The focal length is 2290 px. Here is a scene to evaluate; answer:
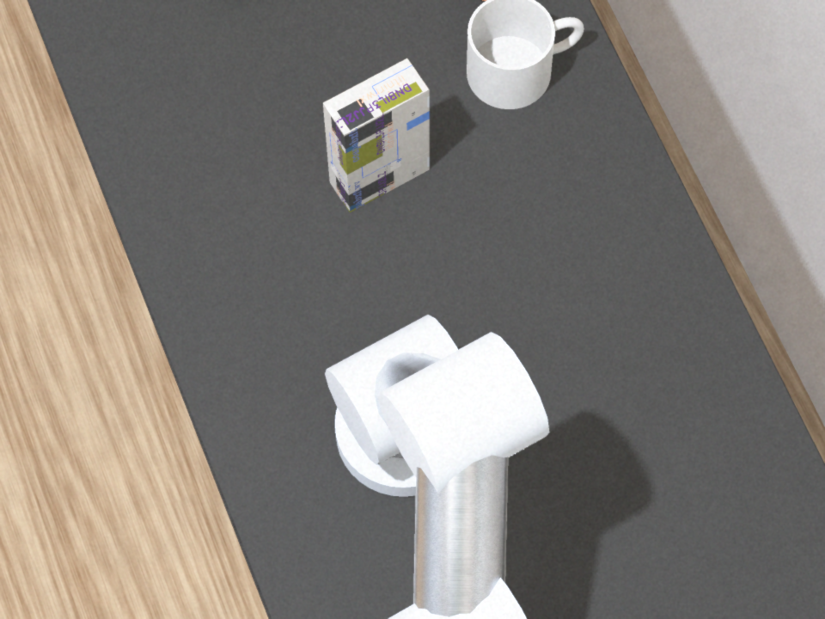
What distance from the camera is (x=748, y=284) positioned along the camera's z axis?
10.605 feet

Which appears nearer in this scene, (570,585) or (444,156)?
(570,585)

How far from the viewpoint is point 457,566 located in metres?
1.918

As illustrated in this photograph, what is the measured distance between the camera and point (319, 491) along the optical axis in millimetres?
2232

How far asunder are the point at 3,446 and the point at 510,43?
1082 mm

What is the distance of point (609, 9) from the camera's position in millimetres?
3415

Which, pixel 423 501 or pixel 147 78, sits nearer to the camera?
pixel 423 501

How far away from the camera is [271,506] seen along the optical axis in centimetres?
222.6

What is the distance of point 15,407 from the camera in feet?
10.382

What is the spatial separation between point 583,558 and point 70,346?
1.201 meters

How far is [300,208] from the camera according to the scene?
2.356 meters

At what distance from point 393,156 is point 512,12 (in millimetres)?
219

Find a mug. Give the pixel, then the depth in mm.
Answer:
(514, 51), 2425 mm

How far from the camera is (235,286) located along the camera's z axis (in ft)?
7.615

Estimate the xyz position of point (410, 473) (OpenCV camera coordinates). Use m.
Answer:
(-0.002, 0.158, 2.202)

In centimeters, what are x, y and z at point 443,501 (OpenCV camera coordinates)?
(2.6, 16.1, 192.0)

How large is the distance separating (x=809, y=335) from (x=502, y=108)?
834mm

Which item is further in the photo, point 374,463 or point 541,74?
point 541,74
